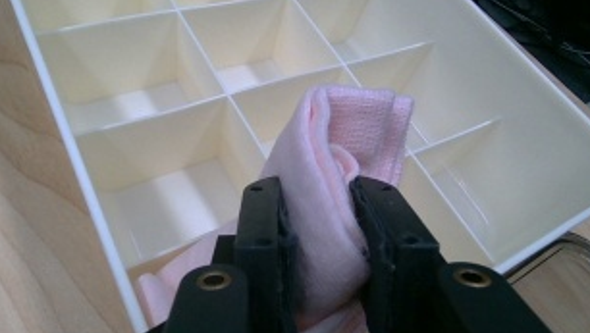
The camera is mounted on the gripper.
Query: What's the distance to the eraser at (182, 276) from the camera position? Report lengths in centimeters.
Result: I can't see the eraser here.
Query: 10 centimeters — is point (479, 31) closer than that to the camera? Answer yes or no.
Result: No.
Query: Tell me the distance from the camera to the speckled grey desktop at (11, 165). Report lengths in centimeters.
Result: I can't see the speckled grey desktop here.
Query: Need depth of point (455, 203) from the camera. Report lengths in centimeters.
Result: I'd say 23.5 centimeters.
